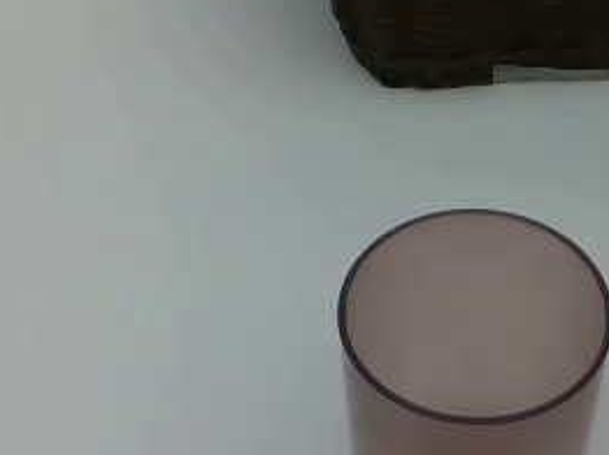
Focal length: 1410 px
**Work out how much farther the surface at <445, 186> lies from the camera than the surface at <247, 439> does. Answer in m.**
around 0.070m

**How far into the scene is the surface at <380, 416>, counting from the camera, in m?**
around 0.345m

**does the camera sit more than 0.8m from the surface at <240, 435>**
no

